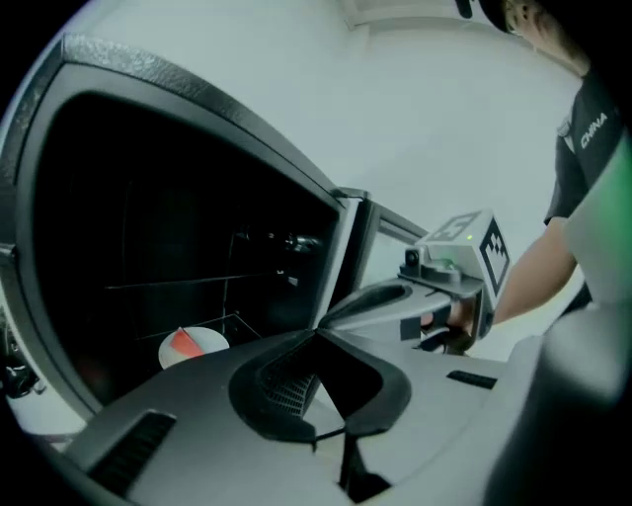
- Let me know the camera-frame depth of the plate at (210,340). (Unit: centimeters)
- The plate at (210,340) sits about 27.9 cm away.
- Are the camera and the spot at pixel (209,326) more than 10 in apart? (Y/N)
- Y
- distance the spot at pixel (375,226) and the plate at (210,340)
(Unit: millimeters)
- Approximately 434 mm.
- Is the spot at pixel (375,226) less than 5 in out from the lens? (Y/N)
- N
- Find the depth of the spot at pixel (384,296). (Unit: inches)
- Roughly 5.9 in from the viewpoint.
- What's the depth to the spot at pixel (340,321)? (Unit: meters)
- 0.108 m.
